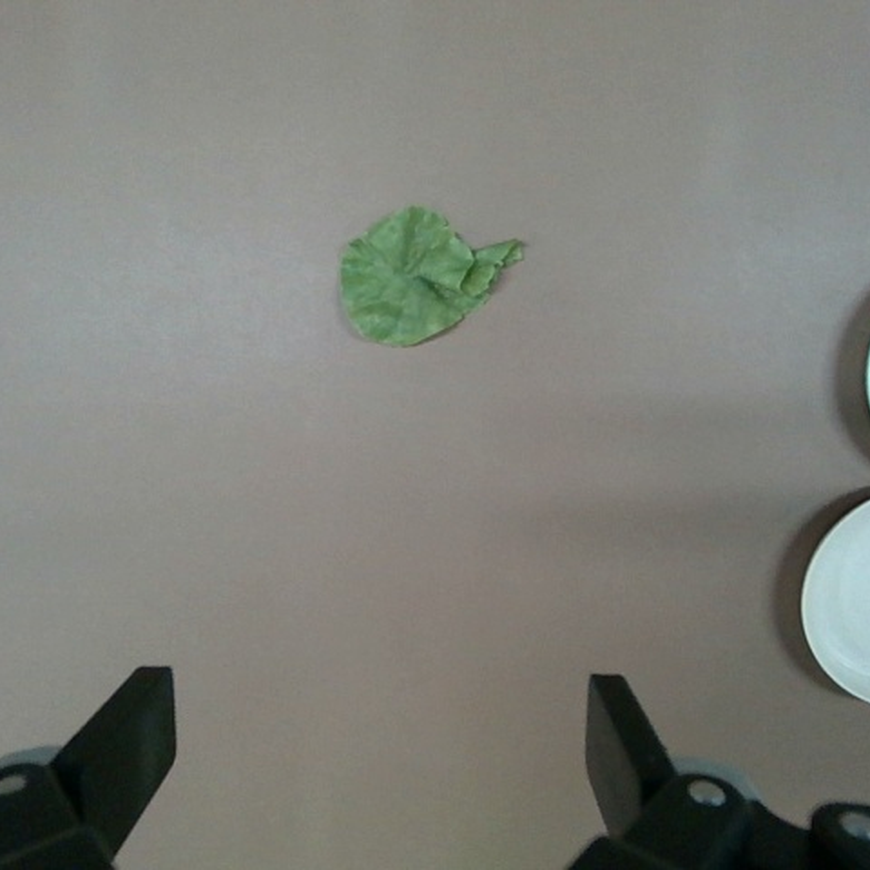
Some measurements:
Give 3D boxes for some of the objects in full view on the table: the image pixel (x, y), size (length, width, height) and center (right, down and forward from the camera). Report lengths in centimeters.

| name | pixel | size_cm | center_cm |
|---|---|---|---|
| green leaf | [410, 278] | [14.3, 10.1, 2.1] | [-1.0, -13.7, 57.8] |

